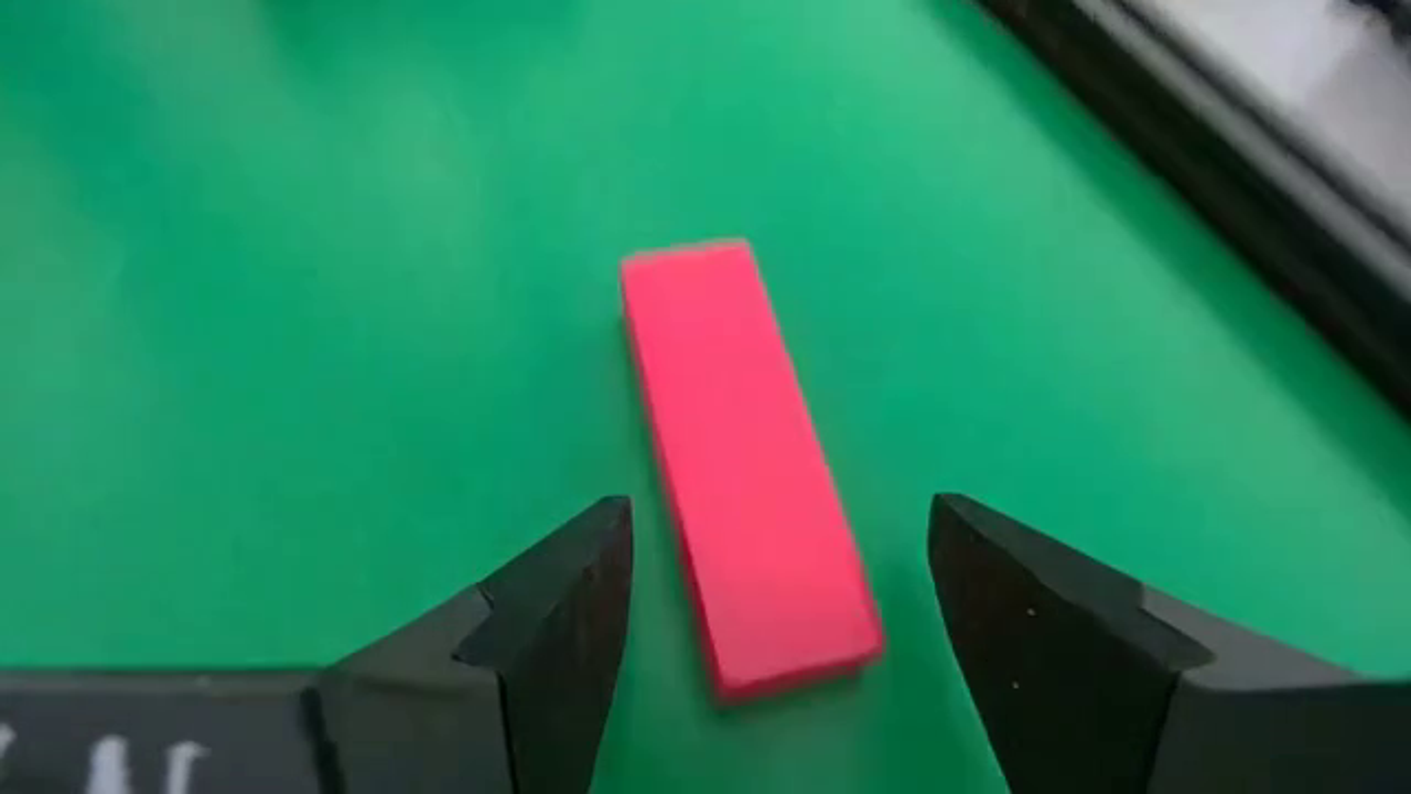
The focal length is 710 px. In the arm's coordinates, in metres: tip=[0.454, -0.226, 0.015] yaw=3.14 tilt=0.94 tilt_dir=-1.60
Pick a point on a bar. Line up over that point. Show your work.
Bar: pixel (746, 459)
Going straight down, the gripper lands at: (775, 524)
Error right in the picture ≈ -0.004 m
Error up in the picture ≈ 0.011 m
Picture right, in the arm's axes = (cos(yaw), sin(yaw)) = (cos(3.14), sin(3.14)) = (-1.000, 0.002)
Picture up, in the arm's axes = (-sin(yaw), cos(yaw)) = (-0.002, -1.000)
Move = error right × picture right + error up × picture up = -0.004 × (-1.000, 0.002) + 0.011 × (-0.002, -1.000) = (0.004, -0.011) m
Target = tip + move = (0.454, -0.226) + (0.004, -0.011) = (0.458, -0.237) m
Length of the move = √(0.004² + (-0.011)²) = 0.012 m
Lined up before moving (within 0.02 m)? 0.012 < 0.02, so yes
